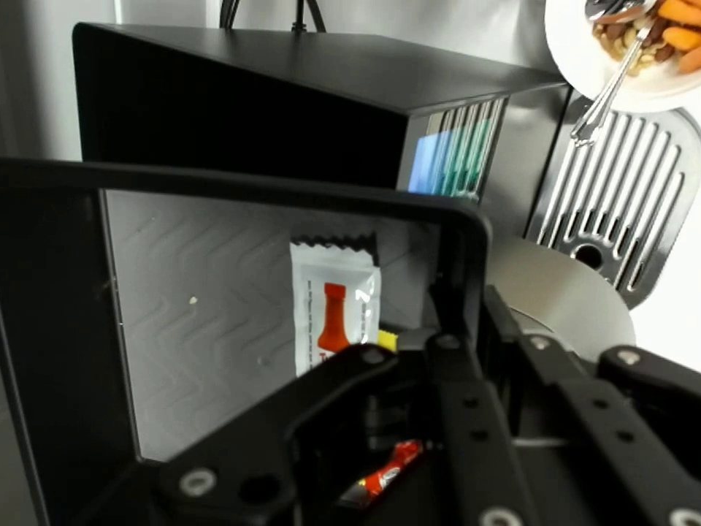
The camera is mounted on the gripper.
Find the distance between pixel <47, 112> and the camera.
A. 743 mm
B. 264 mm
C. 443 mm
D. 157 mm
C.

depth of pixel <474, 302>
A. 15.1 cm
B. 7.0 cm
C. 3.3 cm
A.

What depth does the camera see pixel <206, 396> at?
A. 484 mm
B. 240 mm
B.

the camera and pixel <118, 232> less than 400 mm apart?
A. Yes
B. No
A.

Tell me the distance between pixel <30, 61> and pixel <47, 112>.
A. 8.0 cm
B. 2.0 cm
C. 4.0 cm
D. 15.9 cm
C.

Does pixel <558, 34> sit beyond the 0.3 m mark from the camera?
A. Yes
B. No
A.

